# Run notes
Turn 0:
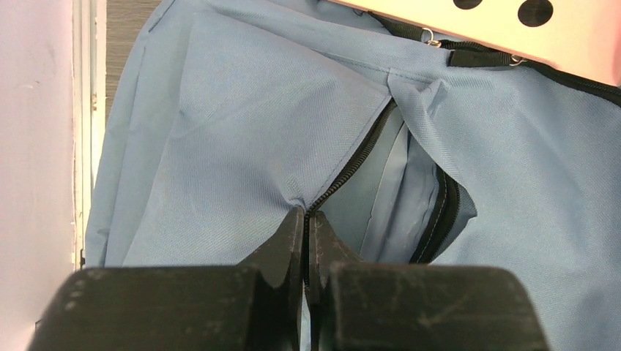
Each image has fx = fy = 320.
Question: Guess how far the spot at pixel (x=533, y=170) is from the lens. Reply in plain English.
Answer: The camera is separated from the spot at pixel (x=533, y=170) by 21.3 cm.

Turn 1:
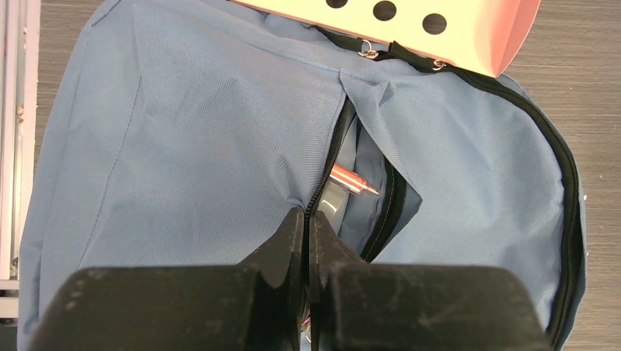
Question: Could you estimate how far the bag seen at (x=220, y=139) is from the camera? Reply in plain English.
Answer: In this image, the depth of the bag seen at (x=220, y=139) is roughly 22.6 cm.

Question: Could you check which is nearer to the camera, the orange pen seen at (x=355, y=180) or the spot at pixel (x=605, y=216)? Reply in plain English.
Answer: Of the orange pen seen at (x=355, y=180) and the spot at pixel (x=605, y=216), the lower depth value goes to the orange pen seen at (x=355, y=180).

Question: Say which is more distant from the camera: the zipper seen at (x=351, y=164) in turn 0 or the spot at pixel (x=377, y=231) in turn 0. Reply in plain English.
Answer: Out of the zipper seen at (x=351, y=164) in turn 0 and the spot at pixel (x=377, y=231) in turn 0, the one further from the camera is the spot at pixel (x=377, y=231) in turn 0.

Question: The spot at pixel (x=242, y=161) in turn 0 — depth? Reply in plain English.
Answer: From the lens, the spot at pixel (x=242, y=161) in turn 0 is about 18.4 cm away.

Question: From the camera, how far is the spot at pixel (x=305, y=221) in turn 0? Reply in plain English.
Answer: The range from the camera to the spot at pixel (x=305, y=221) in turn 0 is 12.6 cm.

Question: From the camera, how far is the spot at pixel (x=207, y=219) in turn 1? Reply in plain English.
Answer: The spot at pixel (x=207, y=219) in turn 1 sits 22.6 cm from the camera.

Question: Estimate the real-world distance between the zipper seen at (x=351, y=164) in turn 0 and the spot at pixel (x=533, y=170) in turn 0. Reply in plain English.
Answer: Taking depth into account, the zipper seen at (x=351, y=164) in turn 0 and the spot at pixel (x=533, y=170) in turn 0 are 13.5 cm apart.

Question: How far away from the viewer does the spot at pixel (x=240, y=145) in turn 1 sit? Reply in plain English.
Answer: The spot at pixel (x=240, y=145) in turn 1 is at a depth of 22.4 cm.

